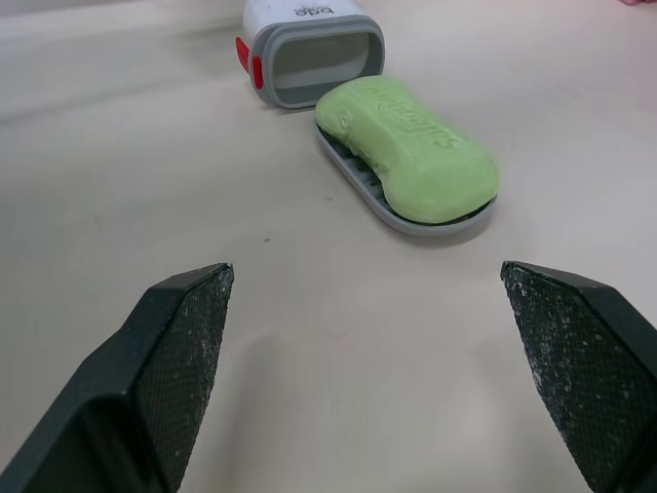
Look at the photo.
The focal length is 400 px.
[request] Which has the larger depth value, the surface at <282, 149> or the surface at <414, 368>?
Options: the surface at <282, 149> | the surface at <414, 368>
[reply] the surface at <282, 149>
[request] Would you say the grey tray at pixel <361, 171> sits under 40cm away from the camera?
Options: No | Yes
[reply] Yes
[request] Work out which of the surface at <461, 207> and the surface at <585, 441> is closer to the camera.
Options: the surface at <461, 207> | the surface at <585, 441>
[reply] the surface at <585, 441>
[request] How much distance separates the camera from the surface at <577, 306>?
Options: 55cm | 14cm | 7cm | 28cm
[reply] 7cm
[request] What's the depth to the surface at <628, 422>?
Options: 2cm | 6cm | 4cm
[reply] 6cm
